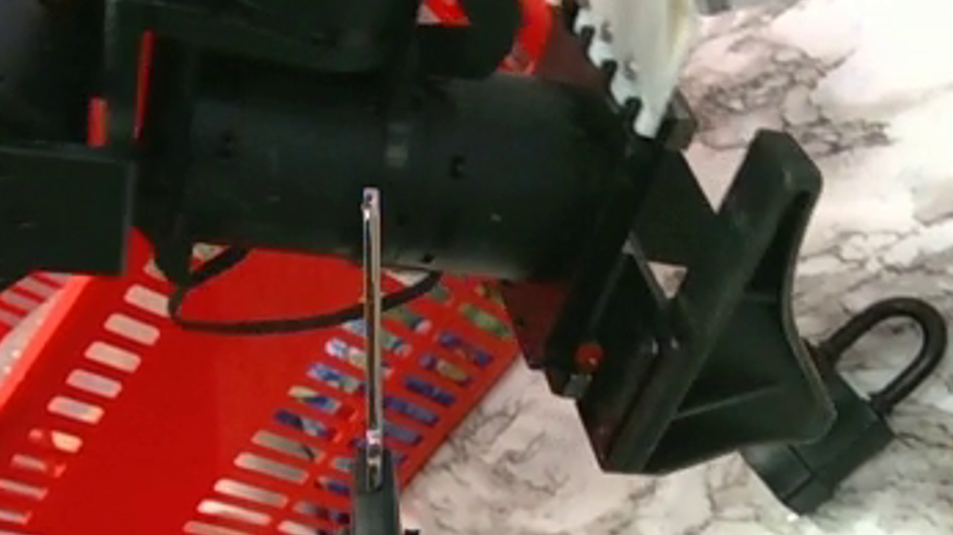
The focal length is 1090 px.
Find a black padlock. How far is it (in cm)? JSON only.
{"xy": [813, 467], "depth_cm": 40.1}
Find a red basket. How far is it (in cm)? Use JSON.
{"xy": [114, 478], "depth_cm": 50.4}
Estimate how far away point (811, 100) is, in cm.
49.4
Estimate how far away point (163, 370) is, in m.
0.47
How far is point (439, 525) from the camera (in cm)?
57.7
